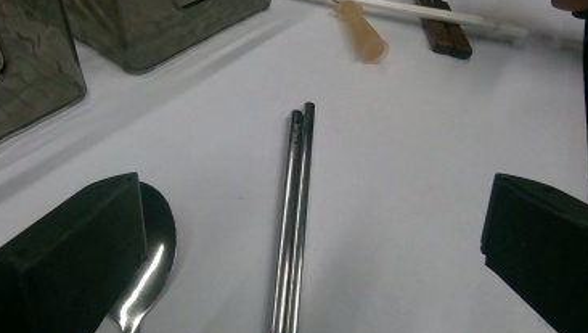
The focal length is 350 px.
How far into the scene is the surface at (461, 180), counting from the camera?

That's 20.7 cm.

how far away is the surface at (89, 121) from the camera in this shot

Roughly 18.0 cm.

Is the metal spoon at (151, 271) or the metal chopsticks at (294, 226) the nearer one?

The nearer one is the metal spoon.

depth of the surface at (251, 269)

I'd say 14.7 cm.

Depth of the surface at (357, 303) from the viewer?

Roughly 14.7 cm.

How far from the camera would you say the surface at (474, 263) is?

It's 17.2 cm away.

